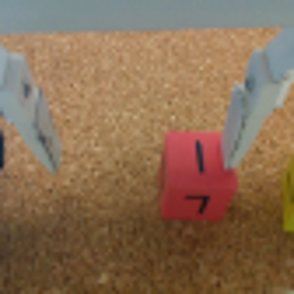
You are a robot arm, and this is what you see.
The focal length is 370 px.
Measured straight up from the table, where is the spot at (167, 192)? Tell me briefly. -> It's 3.3 centimeters up.
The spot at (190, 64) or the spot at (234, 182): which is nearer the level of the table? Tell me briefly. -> The spot at (190, 64) is lower.
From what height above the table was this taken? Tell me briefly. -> It's 18.9 centimeters up.
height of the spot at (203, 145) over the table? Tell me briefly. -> Its height is 4.2 centimeters.
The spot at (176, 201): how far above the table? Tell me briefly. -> It's 2.4 centimeters up.
